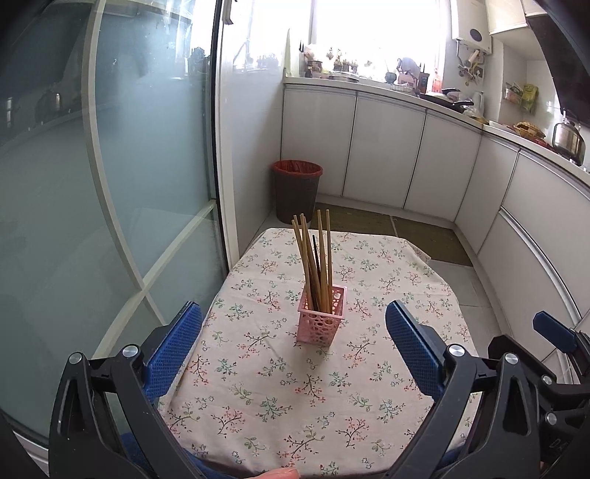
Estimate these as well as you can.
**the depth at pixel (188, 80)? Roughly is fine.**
~267 mm.

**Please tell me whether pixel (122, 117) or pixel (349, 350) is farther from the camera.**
Pixel (349, 350).

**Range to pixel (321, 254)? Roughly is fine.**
~393 mm.

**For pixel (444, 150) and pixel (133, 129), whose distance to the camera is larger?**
Pixel (444, 150).

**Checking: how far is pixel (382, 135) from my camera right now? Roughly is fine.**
~1092 mm.

